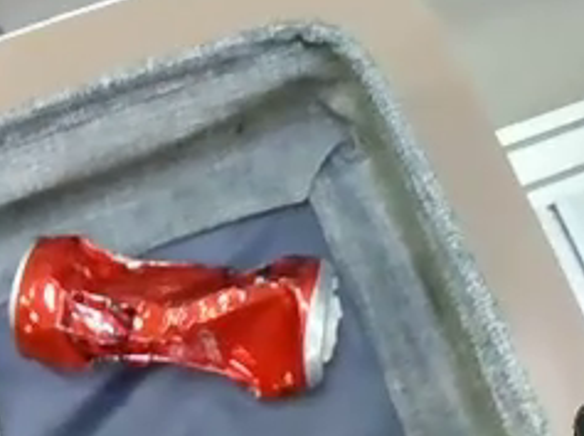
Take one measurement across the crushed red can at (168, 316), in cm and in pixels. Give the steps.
Real size ≈ 12.7 cm
Endpoints: (10, 303), (336, 331)
Size in pixels = √((336 − 10)² + (331 − 303)²) = 327 px
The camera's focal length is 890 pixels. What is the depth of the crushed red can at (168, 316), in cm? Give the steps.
Depth = focal length × real size ÷ size in pixels = 890 × 12.7 ÷ 327 = 34.6 cm
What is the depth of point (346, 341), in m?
0.372
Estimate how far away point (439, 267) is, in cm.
32.0
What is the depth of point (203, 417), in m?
0.362
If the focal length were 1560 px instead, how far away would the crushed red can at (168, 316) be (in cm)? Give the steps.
Depth = focal length × real size ÷ size in pixels = 1560 × 12.7 ÷ 327 = 60.6 cm
